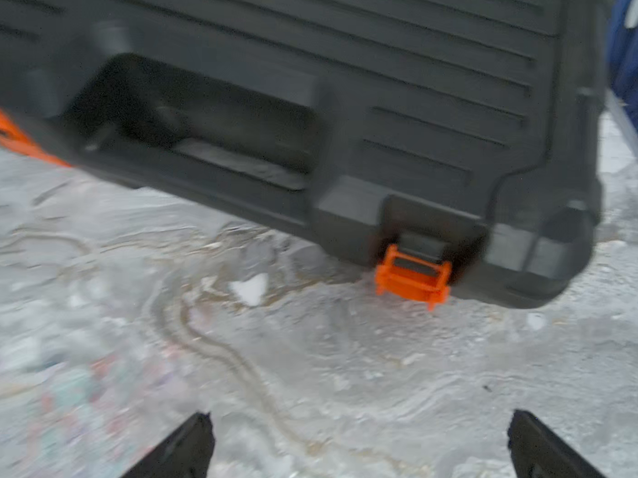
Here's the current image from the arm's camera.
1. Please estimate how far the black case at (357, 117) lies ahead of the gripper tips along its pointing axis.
8.5 centimeters
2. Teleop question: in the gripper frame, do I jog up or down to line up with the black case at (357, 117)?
up
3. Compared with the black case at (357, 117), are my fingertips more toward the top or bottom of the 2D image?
bottom
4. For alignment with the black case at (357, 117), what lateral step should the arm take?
0.4 centimeters to the left
